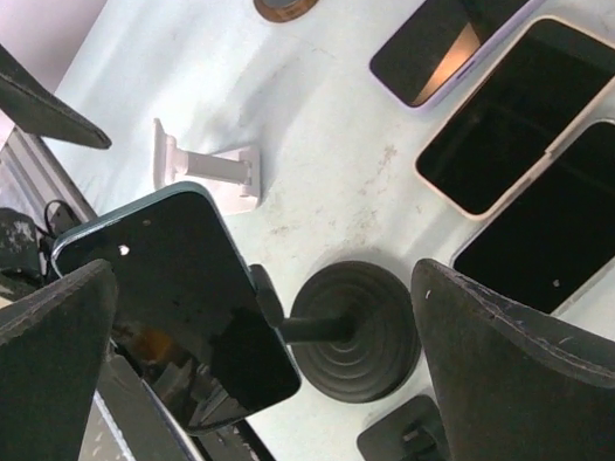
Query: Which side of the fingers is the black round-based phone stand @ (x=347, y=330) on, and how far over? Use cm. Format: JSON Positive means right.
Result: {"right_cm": 6.7}
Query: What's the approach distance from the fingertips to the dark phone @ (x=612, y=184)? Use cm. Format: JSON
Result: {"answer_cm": 13.7}
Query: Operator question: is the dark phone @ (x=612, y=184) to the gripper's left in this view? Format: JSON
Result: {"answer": false}
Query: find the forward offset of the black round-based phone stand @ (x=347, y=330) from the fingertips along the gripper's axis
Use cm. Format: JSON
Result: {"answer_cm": 9.6}
